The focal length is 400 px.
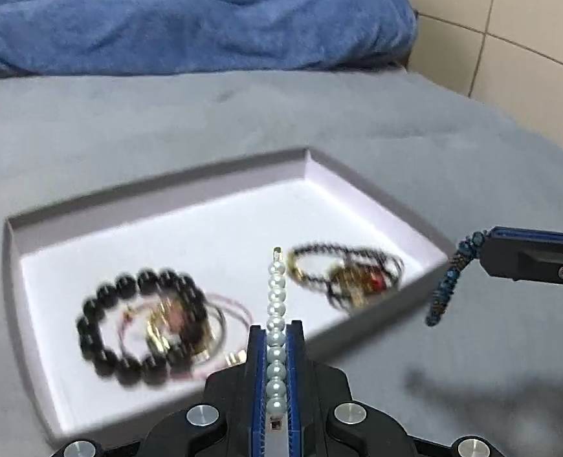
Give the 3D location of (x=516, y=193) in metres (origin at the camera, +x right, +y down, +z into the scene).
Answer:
(0.317, -0.049, 0.471)

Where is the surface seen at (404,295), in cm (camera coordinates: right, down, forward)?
(8.0, 4.3, 24.7)

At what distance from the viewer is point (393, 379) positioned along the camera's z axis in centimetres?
22.0

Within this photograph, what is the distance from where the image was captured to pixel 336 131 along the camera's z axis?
1.855ft

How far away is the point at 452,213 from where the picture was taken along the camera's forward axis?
1.325 ft

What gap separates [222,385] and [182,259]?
0.203 meters

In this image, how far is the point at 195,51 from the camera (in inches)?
33.75

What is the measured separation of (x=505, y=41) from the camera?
123.6cm

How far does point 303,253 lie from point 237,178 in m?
0.101

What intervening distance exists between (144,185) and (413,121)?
527 mm

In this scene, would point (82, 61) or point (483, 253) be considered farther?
point (82, 61)

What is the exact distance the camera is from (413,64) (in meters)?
1.713

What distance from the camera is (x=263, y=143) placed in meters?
0.492

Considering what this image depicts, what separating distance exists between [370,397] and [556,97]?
139.6cm

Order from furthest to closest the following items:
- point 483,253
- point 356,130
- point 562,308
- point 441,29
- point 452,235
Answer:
point 441,29
point 356,130
point 452,235
point 562,308
point 483,253

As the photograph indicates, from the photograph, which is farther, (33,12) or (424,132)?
(33,12)

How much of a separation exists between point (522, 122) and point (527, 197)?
41.28 inches

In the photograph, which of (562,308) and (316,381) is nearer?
(316,381)

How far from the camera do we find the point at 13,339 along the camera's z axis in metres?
0.165

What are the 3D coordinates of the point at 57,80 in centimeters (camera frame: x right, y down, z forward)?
(-46.4, -31.1, 69.3)

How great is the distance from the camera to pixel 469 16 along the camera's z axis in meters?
1.349

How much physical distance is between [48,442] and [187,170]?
0.774 feet

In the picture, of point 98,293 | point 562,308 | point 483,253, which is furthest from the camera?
point 562,308
